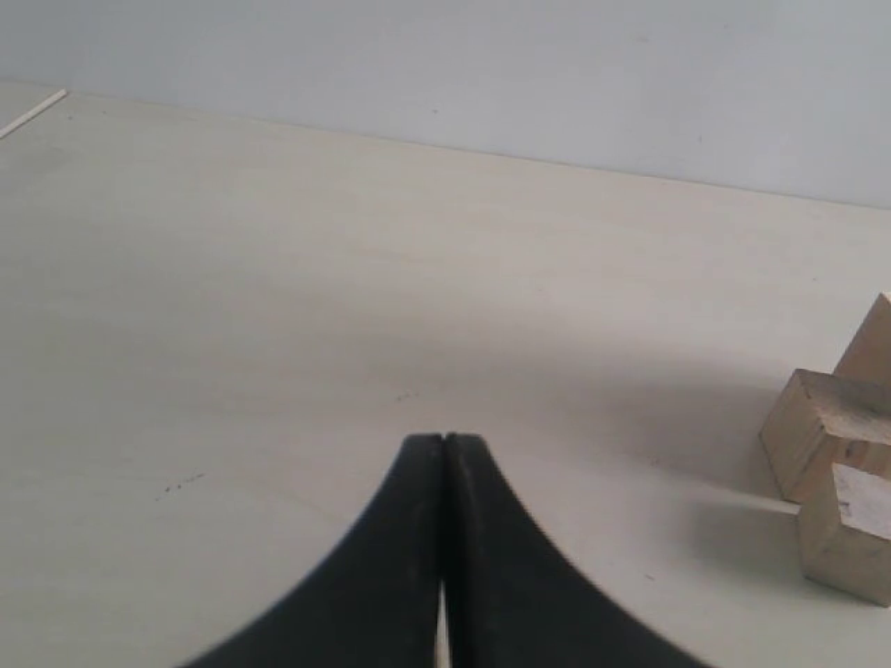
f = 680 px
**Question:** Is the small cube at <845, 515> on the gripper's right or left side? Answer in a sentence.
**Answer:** The answer is right.

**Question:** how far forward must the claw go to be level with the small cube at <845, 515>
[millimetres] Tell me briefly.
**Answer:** 146 mm from the fingertips.

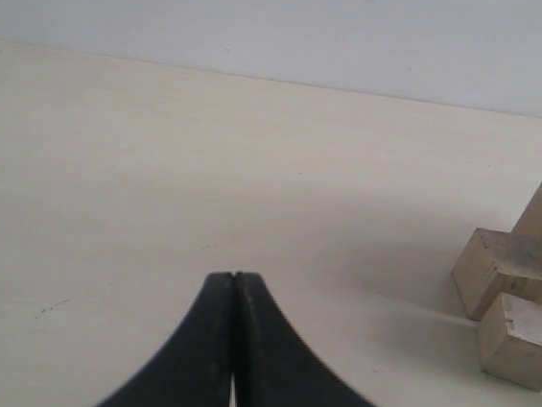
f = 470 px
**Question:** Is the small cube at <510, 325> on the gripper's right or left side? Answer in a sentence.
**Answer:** The answer is right.

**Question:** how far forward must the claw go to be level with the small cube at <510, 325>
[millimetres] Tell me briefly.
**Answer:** 149 mm from the fingertips.

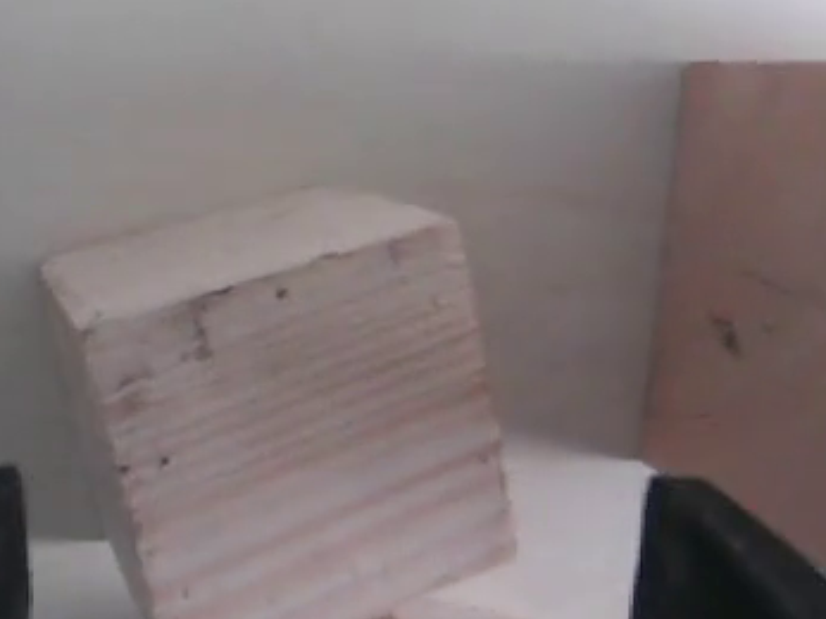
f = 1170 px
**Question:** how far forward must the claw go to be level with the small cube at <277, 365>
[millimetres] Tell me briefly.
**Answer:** 31 mm from the fingertips.

